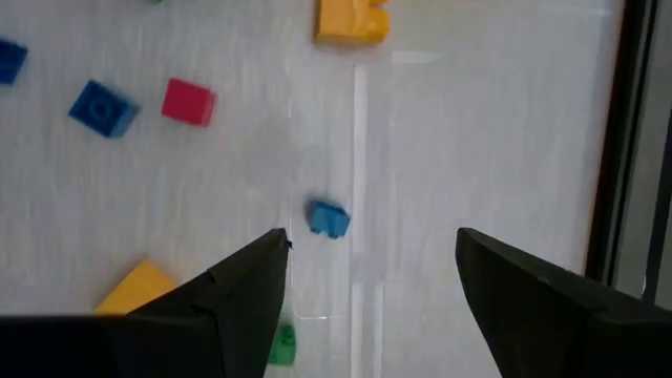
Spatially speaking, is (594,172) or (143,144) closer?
(143,144)

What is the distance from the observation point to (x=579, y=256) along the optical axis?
1.265 ft

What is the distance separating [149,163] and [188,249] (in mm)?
82

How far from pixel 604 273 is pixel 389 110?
0.307 meters

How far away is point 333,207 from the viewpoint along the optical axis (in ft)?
0.985

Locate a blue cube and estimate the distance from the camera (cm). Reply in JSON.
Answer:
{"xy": [328, 218], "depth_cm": 28.7}

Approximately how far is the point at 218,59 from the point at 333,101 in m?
0.104

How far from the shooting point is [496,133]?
345mm

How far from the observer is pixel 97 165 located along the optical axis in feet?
0.933

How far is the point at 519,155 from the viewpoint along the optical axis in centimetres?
35.3

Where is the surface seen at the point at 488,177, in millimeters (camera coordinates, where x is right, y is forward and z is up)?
(158, 350, 11)

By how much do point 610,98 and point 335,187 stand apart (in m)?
0.312

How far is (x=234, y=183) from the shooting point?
30.6 centimetres

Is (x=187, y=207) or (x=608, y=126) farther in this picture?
(x=608, y=126)

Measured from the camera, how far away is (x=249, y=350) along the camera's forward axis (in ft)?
0.245

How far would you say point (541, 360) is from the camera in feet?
0.225

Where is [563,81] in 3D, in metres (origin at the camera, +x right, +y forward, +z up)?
(0.236, 0.350, 0.111)
